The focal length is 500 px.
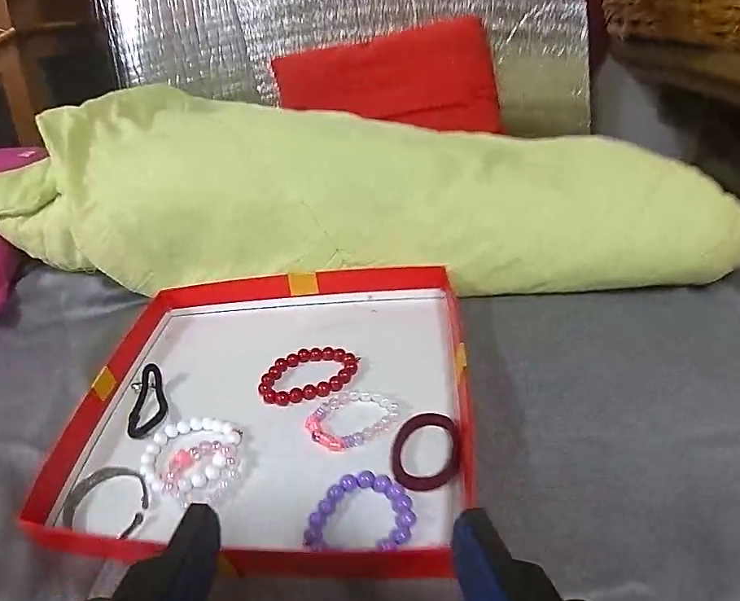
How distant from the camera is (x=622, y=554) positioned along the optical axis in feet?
0.684

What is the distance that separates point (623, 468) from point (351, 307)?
255mm

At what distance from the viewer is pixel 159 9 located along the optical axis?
875 millimetres

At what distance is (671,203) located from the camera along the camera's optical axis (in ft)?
1.297

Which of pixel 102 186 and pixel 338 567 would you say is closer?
pixel 338 567

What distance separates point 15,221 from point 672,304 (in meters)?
0.713

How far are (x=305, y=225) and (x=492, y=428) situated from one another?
25.3cm

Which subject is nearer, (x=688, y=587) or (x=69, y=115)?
(x=688, y=587)

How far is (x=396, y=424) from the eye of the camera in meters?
0.301

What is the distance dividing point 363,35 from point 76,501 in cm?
92.9

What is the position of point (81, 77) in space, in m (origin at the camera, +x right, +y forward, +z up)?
(-0.625, 0.915, 0.533)

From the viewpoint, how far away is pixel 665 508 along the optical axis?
0.228 metres

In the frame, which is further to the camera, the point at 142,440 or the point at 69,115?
the point at 69,115

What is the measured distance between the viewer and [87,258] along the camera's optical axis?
501mm

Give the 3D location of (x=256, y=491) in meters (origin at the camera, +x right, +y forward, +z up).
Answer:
(-0.065, 0.266, -0.108)

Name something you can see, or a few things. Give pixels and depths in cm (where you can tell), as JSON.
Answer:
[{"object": "purple bead bracelet", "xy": [361, 480]}, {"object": "tray", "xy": [96, 412], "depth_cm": 33.1}]

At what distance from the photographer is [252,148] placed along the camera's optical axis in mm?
457

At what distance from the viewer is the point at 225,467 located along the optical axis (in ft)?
0.928
